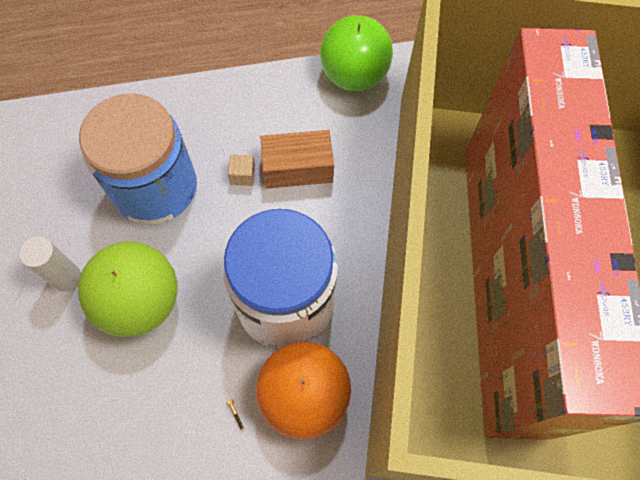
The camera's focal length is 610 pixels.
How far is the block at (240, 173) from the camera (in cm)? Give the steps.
Physical span ≈ 2.8 cm
Edge pixels: (240, 184), (242, 155)
Span in pixels = sqrt((242 - 240)^2 + (184 - 155)^2) = 29 px
Distance = focal length * physical span / span in pixels = 610 * 2.8 / 29 = 58.9 cm
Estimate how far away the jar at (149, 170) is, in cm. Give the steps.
Physical span ≈ 12.3 cm
Edge pixels: (101, 102), (180, 213)
Span in pixels = sqrt((180 - 101)^2 + (213 - 102)^2) = 136 px
Distance = focal length * physical span / span in pixels = 610 * 12.3 / 136 = 55.2 cm
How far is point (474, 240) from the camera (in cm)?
57.7
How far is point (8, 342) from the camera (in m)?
0.553
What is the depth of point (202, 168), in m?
0.621
